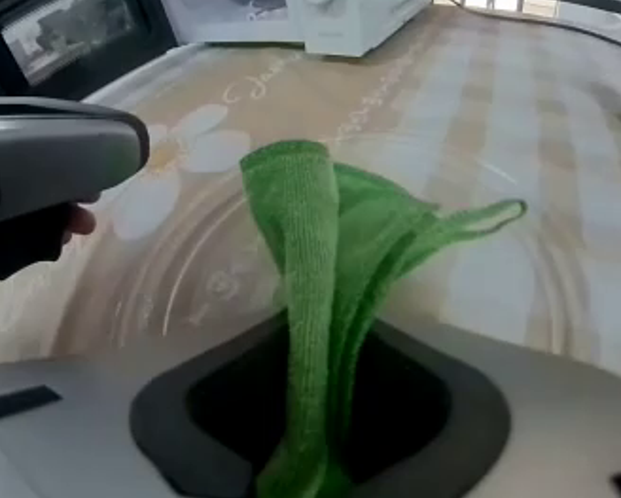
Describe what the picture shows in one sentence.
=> A green cloth with a hanging loop is in front of the camera, over a clear round glass plate on a table covered with a floral and checked pattern, with white items in the background.
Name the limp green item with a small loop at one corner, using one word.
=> Cloth
How much distance separates the camera from the green cloth seen at (303, 239)? Measure in millimetres. Tell me briefly.
=> About 93 mm.
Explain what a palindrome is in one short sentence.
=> A palindrome is a word or phrase that reads the same forwards and backwards.
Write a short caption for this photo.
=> Green cloth above a glass plate
